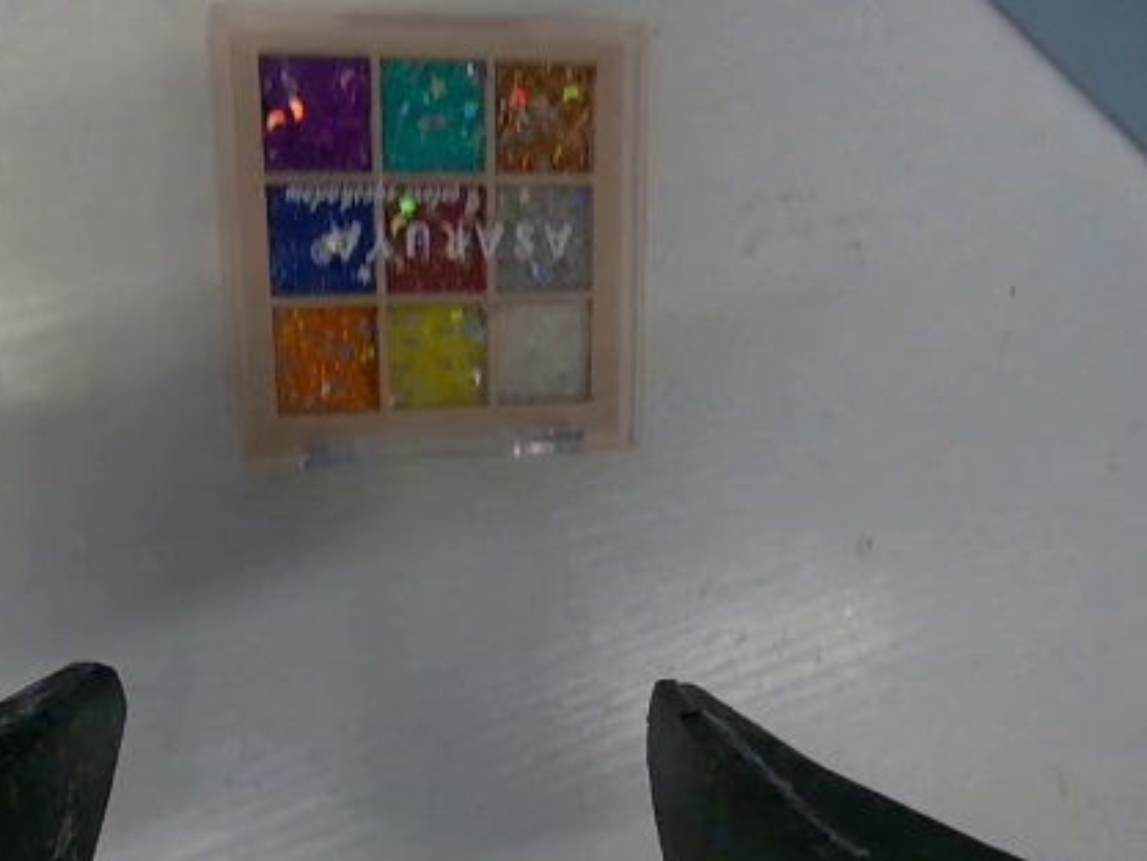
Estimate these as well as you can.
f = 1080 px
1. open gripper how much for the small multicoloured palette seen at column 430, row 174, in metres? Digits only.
0.072
